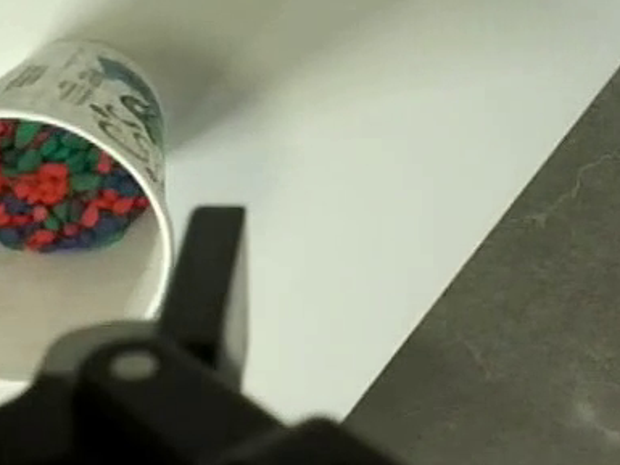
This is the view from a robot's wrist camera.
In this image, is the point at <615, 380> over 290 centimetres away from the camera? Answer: Nope
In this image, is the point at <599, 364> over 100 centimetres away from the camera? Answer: Yep
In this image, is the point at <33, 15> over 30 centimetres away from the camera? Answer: Yep
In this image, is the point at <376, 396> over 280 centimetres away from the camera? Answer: Nope
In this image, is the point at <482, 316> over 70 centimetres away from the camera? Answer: Yep
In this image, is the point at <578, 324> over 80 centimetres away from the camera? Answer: Yep
